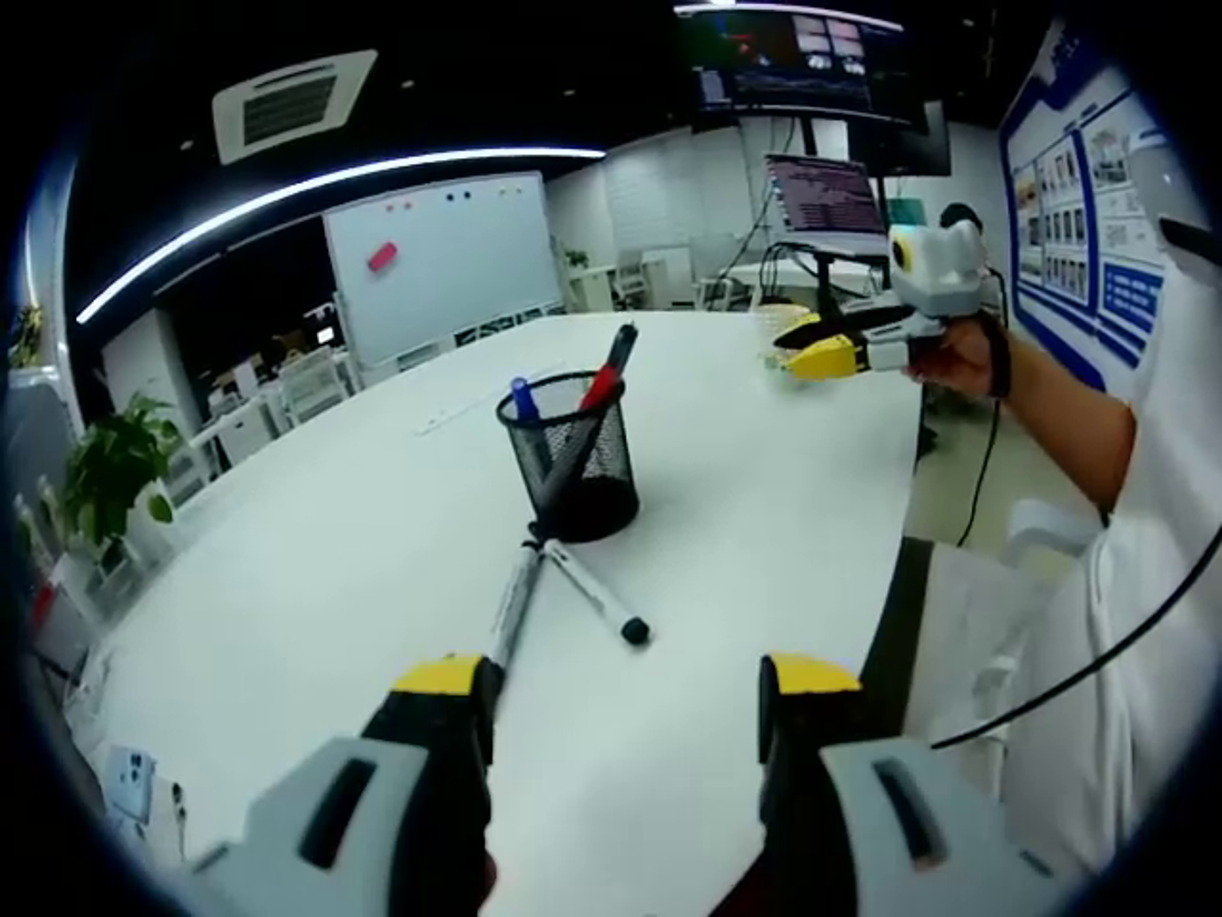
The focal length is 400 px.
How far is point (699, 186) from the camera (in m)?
4.154
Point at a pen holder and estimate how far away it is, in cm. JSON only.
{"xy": [569, 449], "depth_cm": 24.3}
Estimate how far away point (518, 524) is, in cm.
31.0
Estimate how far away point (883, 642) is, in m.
0.268
